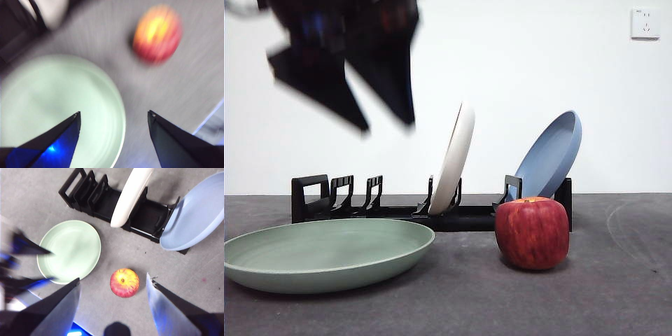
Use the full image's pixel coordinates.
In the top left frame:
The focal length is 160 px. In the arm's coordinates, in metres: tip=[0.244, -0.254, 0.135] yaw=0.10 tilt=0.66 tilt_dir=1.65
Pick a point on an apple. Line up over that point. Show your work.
Apple: pixel (157, 33)
Spot straight below the gripper: (114, 124)
Gap right in the image ≈ 0.062 m
Gap up in the image ≈ 0.120 m
Image right, in the arm's axes = (cos(yaw), sin(yaw)) = (cos(0.10), sin(0.10)) = (0.995, 0.100)
Image up, in the arm's axes = (-sin(yaw), cos(yaw)) = (-0.100, 0.995)
Move = gap right · image right + gap up · image up = 0.062 · (0.995, 0.100) + 0.120 · (-0.100, 0.995) = (0.050, 0.126) m
New position = tip + move = (0.244, -0.254) + (0.050, 0.126) = (0.294, -0.128) m
Length of the move = √(0.050² + 0.126²) = 0.136 m
Lined up before the move (within 0.02 m)? 0.136 ≥ 0.02, so no
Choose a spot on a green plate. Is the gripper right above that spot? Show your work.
Green plate: pixel (60, 105)
Spot straight below the gripper: (114, 124)
Gap right in the image ≈ -0.087 m
Gap up in the image ≈ 0.031 m
Image right, in the arm's axes = (cos(yaw), sin(yaw)) = (cos(0.10), sin(0.10)) = (0.995, 0.100)
Image up, in the arm's axes = (-sin(yaw), cos(yaw)) = (-0.100, 0.995)
Move = gap right · image right + gap up · image up = -0.087 · (0.995, 0.100) + 0.031 · (-0.100, 0.995) = (-0.090, 0.022) m
New position = tip + move = (0.244, -0.254) + (-0.090, 0.022) = (0.154, -0.232) m
Length of the move = √((-0.090)² + 0.022²) = 0.093 m
Lined up (within 0.02 m)? 0.093 ≥ 0.02, so no
